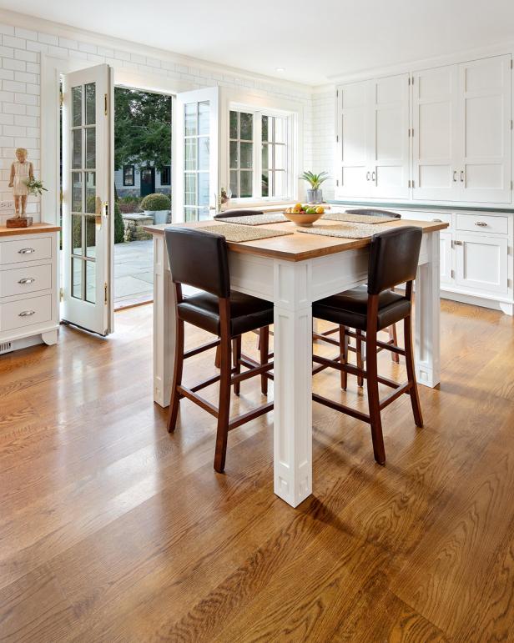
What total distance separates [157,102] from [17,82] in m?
7.56

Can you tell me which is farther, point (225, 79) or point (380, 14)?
point (225, 79)

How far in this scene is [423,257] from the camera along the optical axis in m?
2.79

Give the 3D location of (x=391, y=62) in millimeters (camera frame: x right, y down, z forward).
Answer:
(1397, -2691, 5176)

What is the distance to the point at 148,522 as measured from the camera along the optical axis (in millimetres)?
1816

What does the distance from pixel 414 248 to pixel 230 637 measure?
1.74m

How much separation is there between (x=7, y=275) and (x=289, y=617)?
3089 millimetres

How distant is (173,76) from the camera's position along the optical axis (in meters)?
4.92

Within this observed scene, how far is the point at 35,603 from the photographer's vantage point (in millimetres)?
1456

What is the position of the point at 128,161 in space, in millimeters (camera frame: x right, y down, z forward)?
(-2813, -3518, 10961)

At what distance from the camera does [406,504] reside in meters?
1.92

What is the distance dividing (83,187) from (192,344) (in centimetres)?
160

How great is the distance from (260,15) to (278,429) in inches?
130

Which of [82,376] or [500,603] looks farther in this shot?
[82,376]

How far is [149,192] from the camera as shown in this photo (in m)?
11.8

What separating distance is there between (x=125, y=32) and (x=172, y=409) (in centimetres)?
341

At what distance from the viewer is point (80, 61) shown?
13.7 ft

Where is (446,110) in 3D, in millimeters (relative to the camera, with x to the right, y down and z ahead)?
(1903, -2116, 5004)

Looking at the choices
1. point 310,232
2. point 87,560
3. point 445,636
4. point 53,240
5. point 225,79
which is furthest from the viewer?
point 225,79

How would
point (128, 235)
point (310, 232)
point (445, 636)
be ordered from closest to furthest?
1. point (445, 636)
2. point (310, 232)
3. point (128, 235)

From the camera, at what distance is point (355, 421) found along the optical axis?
262cm

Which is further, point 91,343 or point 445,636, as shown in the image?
point 91,343

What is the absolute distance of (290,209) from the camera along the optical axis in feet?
8.95
